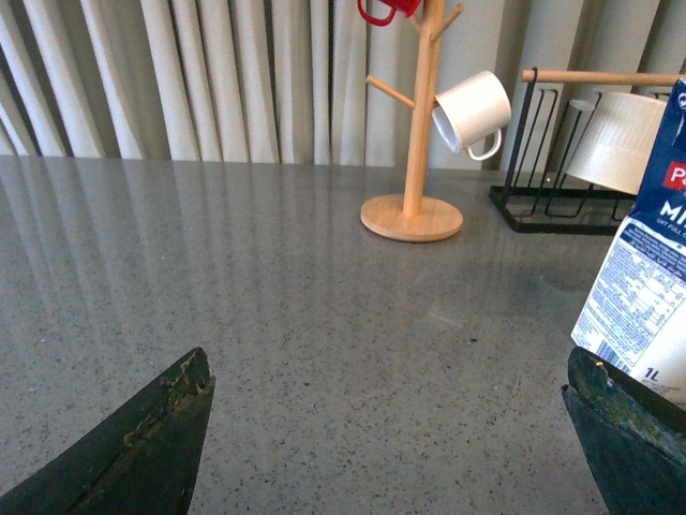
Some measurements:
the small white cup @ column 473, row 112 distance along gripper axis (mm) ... 398
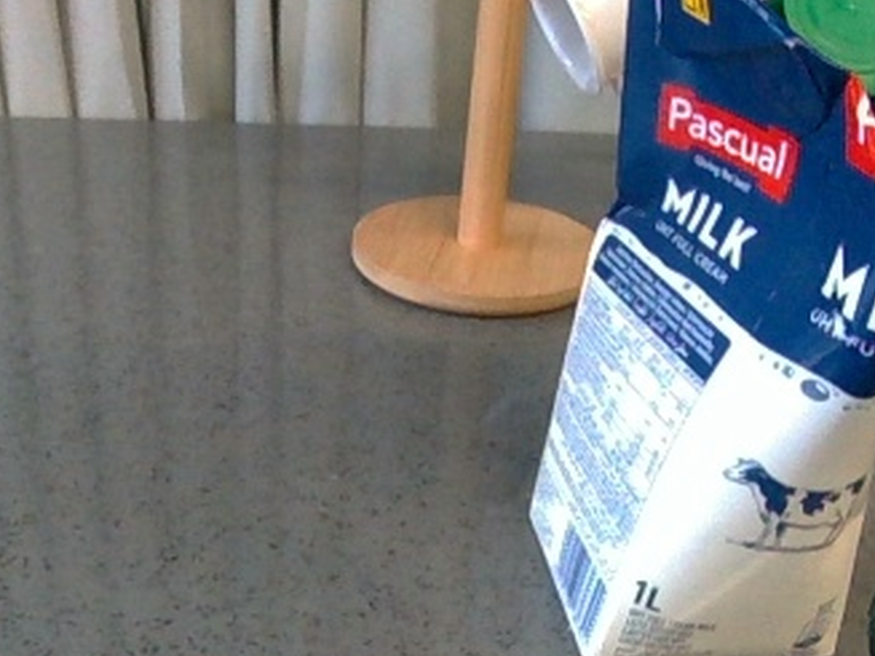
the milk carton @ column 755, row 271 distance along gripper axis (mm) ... 151
